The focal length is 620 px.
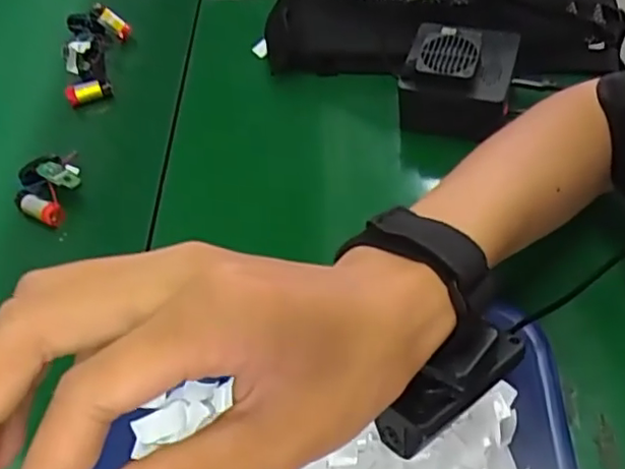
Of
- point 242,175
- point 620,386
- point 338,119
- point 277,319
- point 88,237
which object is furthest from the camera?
point 242,175

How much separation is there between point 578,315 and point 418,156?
0.183 metres

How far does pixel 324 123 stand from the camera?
0.578m

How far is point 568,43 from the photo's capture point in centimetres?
47.6

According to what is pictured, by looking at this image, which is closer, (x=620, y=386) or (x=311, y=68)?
(x=620, y=386)

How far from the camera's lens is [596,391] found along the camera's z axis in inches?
13.29

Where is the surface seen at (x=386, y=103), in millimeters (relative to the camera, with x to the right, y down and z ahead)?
(66, -116, 546)

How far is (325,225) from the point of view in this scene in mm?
660

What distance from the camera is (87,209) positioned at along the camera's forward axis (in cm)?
51.5

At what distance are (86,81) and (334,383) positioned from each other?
0.446 m

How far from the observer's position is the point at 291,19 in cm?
51.1

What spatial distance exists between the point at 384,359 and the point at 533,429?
6.35 inches

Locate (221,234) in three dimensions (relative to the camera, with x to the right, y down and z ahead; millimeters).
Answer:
(-97, 0, 676)

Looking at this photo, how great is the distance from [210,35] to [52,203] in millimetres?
212

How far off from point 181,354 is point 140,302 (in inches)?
0.87

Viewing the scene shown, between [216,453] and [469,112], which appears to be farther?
[469,112]

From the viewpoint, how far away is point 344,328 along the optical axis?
0.614 ft

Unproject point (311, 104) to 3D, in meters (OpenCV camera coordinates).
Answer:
(-0.001, -0.117, 0.561)

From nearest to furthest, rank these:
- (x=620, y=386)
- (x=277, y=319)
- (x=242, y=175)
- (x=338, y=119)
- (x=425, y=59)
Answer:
(x=277, y=319)
(x=620, y=386)
(x=425, y=59)
(x=338, y=119)
(x=242, y=175)

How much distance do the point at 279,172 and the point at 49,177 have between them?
22.3cm

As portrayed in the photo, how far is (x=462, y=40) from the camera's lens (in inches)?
17.20

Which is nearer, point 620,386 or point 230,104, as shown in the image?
point 620,386

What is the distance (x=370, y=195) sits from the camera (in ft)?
2.079
